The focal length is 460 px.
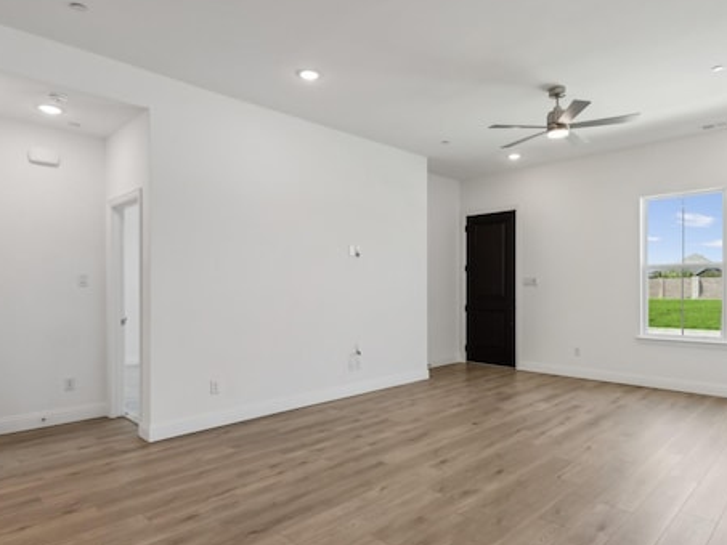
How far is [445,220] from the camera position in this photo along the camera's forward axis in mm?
7630

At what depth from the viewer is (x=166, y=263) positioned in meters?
4.05

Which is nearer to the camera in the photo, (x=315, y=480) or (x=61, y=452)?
(x=315, y=480)

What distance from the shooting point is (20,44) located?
345 cm

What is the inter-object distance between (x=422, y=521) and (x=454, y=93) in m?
3.58

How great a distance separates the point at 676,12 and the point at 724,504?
3.09 m

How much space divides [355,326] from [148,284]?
2.35m

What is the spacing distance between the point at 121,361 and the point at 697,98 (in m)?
6.20

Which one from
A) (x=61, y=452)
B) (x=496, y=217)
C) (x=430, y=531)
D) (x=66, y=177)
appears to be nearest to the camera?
(x=430, y=531)

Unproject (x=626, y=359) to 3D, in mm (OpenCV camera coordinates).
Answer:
(3467, 1153, 5832)

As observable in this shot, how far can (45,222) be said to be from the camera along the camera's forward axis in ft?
14.9

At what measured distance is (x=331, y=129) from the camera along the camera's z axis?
17.5 ft

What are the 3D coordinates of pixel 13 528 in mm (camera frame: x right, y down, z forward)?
(-1890, 1393, 2550)

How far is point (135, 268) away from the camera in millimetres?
7692

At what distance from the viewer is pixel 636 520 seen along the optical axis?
7.90ft

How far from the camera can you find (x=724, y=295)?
203 inches

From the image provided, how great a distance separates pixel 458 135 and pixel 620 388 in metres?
3.71

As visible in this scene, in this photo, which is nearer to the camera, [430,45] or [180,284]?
[430,45]

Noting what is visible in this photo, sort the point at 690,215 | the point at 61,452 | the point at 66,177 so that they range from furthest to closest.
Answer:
the point at 690,215 → the point at 66,177 → the point at 61,452

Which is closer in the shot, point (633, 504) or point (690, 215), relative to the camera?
point (633, 504)

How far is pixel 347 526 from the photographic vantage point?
2.44m

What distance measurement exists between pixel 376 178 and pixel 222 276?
240 centimetres

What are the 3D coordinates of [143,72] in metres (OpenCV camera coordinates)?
(-1.80, -1.64, 3.99)
